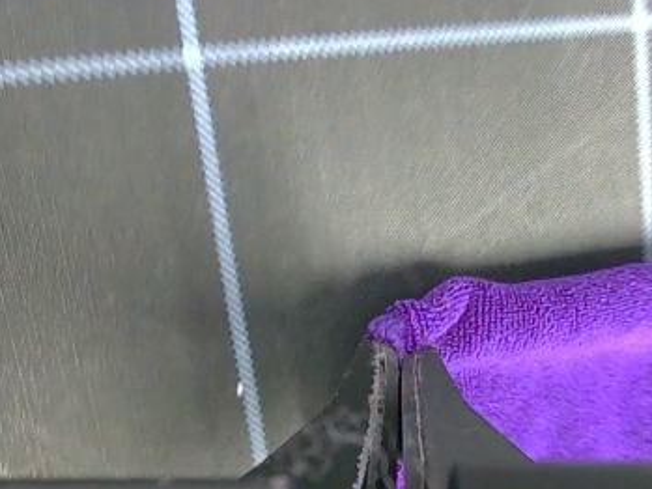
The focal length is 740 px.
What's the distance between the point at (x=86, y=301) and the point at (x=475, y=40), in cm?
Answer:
around 9.6 centimetres
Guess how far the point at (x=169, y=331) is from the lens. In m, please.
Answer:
around 0.150 metres
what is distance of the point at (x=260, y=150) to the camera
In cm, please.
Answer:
around 15.0 centimetres
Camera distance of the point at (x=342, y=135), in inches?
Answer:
around 6.1 inches
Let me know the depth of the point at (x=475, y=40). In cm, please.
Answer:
around 15.9 centimetres
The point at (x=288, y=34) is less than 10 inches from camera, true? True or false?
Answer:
true
